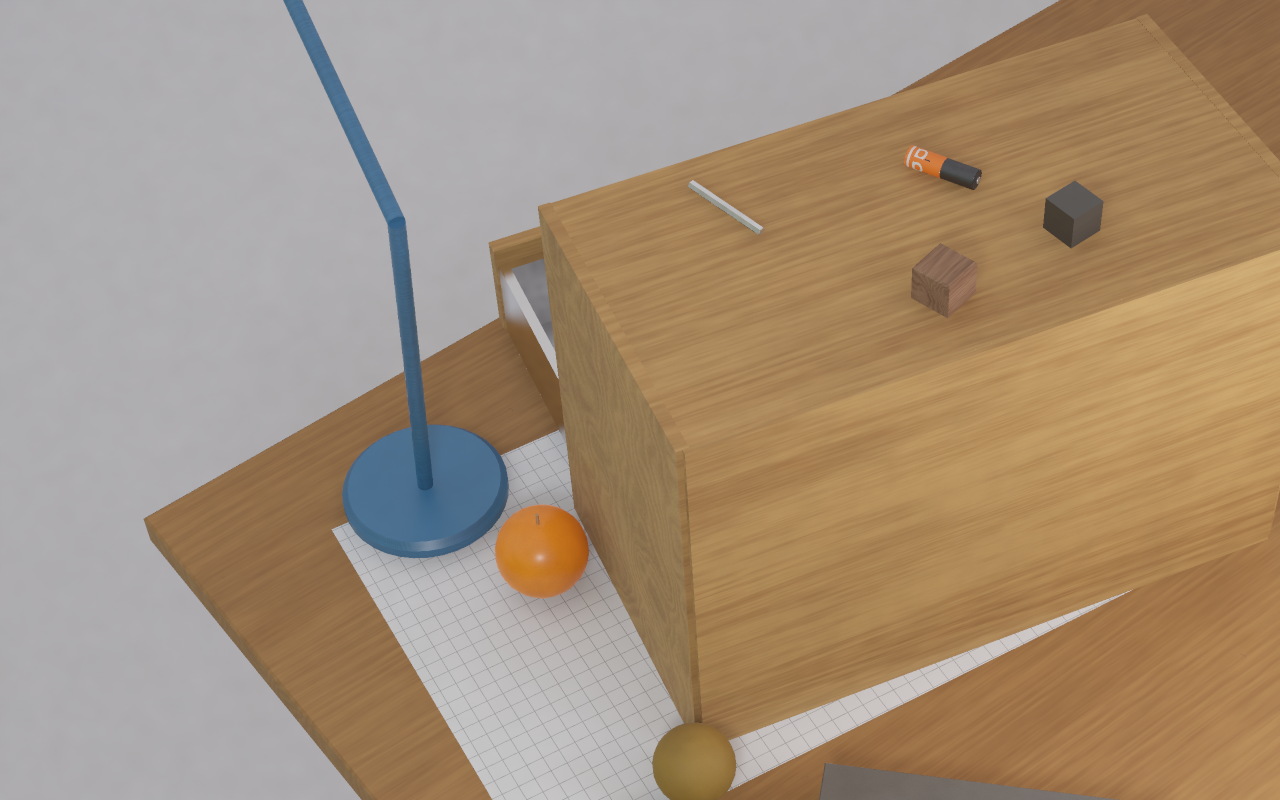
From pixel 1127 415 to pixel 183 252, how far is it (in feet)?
6.62

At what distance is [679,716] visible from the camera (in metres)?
1.66

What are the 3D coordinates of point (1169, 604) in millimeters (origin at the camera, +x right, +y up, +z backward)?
(379, -146, -1705)

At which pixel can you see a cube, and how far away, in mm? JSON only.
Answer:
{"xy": [1073, 214], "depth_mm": 1498}

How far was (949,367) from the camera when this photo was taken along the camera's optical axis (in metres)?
1.46

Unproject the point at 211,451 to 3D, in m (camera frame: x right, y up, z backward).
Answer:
(-0.552, -0.066, -3.072)

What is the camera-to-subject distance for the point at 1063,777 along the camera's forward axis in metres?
1.61

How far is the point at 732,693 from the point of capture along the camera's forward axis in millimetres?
1610

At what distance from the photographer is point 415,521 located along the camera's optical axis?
5.819 feet

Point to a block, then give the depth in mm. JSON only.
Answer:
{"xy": [944, 280], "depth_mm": 1461}

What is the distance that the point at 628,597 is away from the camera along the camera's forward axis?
1705mm

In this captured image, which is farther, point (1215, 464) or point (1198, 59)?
point (1198, 59)

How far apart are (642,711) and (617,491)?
0.538 feet

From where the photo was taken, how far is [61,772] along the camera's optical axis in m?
2.75

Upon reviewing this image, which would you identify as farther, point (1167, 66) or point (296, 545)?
point (296, 545)

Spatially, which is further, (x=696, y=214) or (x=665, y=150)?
(x=665, y=150)

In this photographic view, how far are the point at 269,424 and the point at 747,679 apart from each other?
1.60m

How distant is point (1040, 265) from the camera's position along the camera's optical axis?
1505 mm

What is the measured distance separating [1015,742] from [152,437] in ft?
5.64
